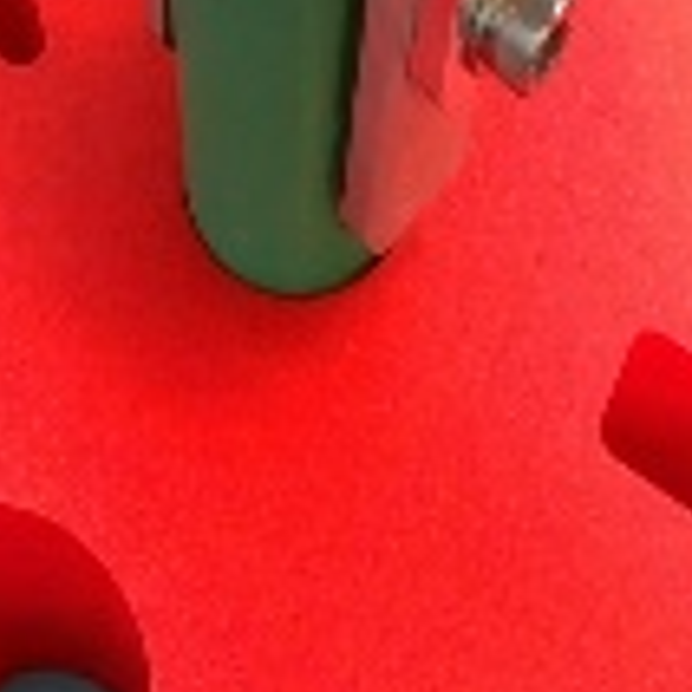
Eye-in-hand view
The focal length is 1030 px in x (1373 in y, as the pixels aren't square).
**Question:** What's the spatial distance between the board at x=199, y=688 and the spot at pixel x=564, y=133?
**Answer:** 9.0 cm

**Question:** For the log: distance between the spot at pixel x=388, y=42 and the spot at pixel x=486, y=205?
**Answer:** 5.0 cm

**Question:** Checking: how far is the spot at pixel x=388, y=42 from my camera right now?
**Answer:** 11.7 cm

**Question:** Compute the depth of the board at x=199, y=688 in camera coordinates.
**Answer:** 12.8 cm

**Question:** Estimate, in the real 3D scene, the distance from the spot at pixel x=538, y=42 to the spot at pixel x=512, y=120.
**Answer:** 5.9 cm

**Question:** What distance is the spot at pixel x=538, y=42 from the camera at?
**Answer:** 11.2 cm

